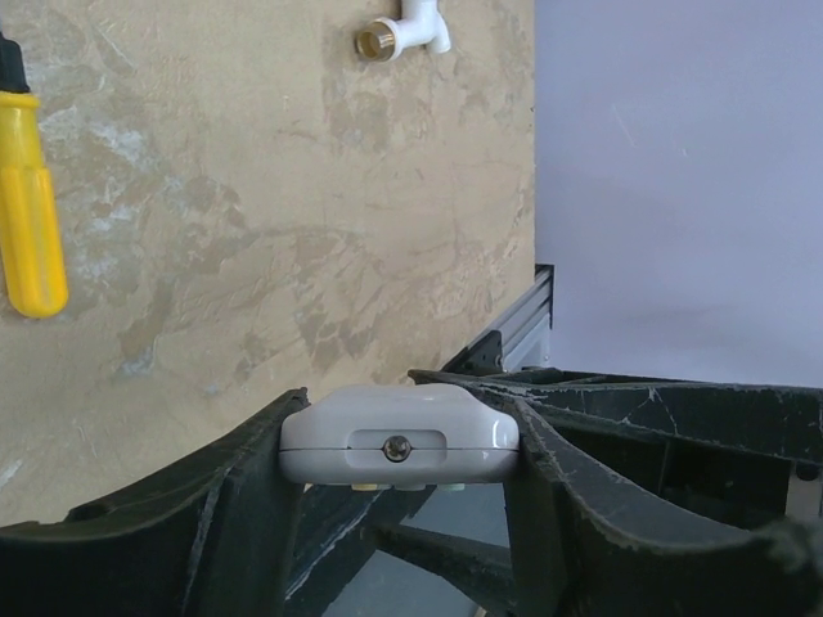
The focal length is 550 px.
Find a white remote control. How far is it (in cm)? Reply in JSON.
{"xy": [405, 437], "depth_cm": 10.8}
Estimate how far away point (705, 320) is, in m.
0.726
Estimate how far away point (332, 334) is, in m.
0.389
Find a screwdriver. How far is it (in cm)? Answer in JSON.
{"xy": [19, 180], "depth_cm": 19.6}
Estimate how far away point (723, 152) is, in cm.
64.8
